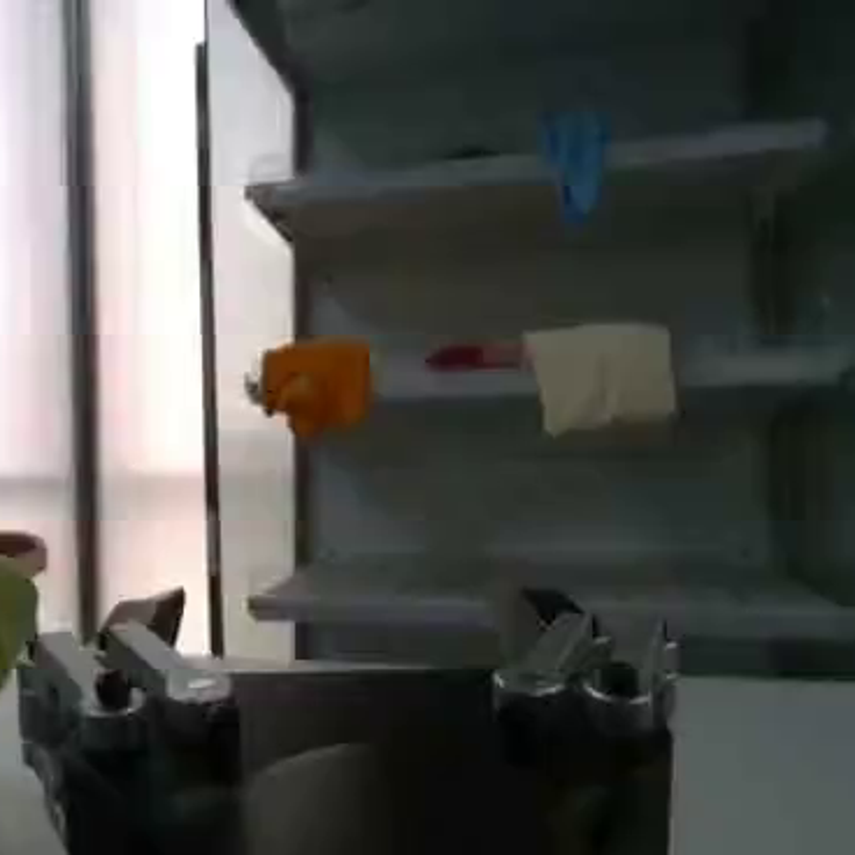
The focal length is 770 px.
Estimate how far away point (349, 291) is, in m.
1.658
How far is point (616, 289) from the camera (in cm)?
151.3
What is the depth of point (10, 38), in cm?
213.3
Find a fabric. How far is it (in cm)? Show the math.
Pixel: (600, 363)
Edge pixels: (537, 385), (672, 366)
Apparent span = √((672 - 537)² + (385 - 366)²) = 136 px
Real span ≈ 19.4 cm
Distance from the camera = focal length · real span / apparent span = 770 · 19.4 / 136 = 109.8 cm
